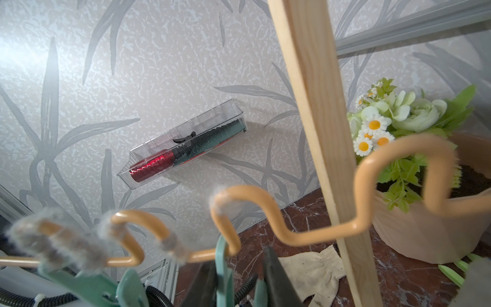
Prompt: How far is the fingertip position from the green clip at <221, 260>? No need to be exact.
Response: about 2 cm

